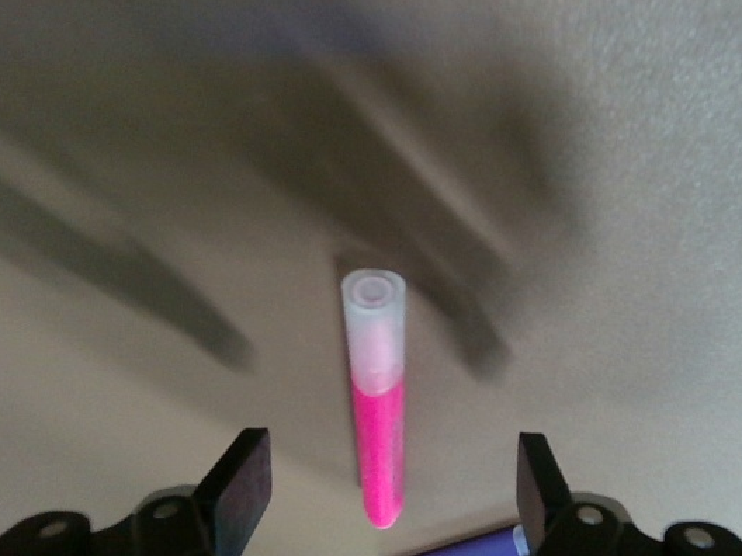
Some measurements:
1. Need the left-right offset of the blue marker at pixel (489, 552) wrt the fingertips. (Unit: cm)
3.9 to the right
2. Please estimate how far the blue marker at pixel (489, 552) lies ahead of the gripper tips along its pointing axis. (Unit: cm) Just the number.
7.6
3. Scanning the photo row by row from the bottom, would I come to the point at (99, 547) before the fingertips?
yes
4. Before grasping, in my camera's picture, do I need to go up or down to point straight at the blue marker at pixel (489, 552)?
down
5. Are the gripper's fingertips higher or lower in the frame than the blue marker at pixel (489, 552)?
higher
